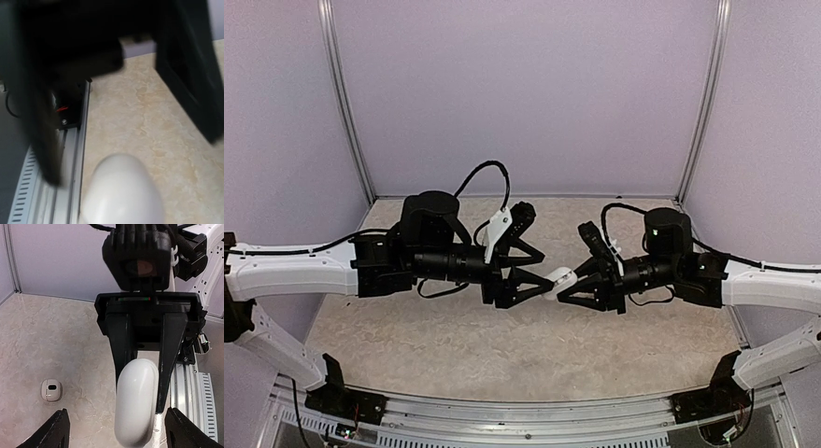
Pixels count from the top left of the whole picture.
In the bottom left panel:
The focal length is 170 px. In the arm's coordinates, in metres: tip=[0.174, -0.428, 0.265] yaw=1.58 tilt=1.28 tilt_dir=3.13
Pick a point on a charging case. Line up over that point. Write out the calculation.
Charging case: at (52, 390)
Spot straight below the gripper: (116, 417)
Gap right in the image ≈ -0.130 m
Gap up in the image ≈ 0.135 m
Image right, in the arm's axes = (cos(yaw), sin(yaw)) = (cos(1.58), sin(1.58)) = (-0.009, 1.000)
Image up, in the arm's axes = (-sin(yaw), cos(yaw)) = (-1.000, -0.009)
Move = gap right · image right + gap up · image up = -0.130 · (-0.009, 1.000) + 0.135 · (-1.000, -0.009) = (-0.134, -0.131) m
New position = tip + move = (0.174, -0.428) + (-0.134, -0.131) = (0.040, -0.559) m
Length of the move = √((-0.134)² + (-0.131)²) = 0.187 m
Already lined up (within 0.02 m)? 0.187 ≥ 0.02, so no
